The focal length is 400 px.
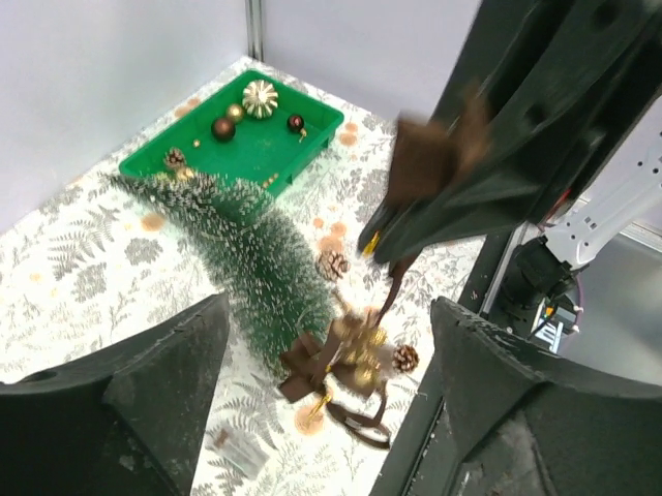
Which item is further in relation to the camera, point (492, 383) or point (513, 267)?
point (513, 267)

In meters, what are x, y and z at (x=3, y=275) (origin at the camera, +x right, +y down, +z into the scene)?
(-0.515, 0.037, 0.624)

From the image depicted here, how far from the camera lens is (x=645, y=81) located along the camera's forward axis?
0.452 feet

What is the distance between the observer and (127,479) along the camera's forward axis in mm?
78

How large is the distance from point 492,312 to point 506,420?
630 millimetres

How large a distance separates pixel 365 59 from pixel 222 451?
2.642 ft

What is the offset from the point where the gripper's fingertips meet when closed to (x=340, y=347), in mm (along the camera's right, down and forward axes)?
(7, 40, 101)

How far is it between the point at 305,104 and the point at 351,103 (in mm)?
138

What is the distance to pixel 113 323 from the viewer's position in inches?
23.65

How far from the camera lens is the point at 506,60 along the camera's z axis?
148mm

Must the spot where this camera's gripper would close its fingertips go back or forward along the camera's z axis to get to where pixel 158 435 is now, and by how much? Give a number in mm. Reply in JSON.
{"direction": "back", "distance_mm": 59}

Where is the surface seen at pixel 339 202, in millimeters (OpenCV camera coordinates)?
(14, -95, 773)

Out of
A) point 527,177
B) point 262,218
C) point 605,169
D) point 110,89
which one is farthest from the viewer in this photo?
point 605,169

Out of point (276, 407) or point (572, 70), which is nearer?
point (572, 70)

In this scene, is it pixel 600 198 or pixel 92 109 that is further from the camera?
pixel 92 109

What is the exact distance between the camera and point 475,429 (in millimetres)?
103

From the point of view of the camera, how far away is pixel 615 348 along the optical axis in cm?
66.4

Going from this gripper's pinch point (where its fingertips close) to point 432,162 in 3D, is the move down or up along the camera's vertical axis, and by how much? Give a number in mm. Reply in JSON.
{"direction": "up", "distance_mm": 49}

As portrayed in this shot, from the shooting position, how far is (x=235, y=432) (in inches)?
21.20

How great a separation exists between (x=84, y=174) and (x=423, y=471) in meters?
0.763

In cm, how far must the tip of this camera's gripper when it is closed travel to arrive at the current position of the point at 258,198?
20.3

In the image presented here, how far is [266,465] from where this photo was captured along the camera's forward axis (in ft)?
1.709

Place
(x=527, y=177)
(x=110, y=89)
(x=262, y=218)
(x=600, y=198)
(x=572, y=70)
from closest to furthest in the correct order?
(x=572, y=70) < (x=527, y=177) < (x=262, y=218) < (x=600, y=198) < (x=110, y=89)

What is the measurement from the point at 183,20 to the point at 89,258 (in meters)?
0.493

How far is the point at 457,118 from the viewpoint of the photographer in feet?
0.512

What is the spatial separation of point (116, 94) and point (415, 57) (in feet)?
1.916

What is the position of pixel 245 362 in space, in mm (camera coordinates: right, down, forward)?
(-127, 162, 590)
